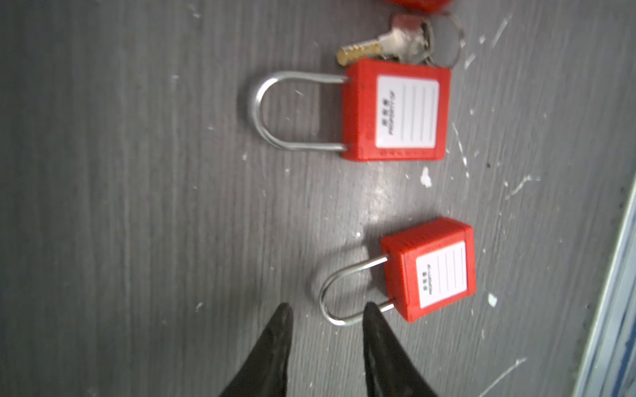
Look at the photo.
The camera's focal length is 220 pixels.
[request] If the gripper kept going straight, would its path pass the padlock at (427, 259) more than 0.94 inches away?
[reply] yes
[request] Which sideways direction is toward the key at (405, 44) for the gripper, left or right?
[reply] right
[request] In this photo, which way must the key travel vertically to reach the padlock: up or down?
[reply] down
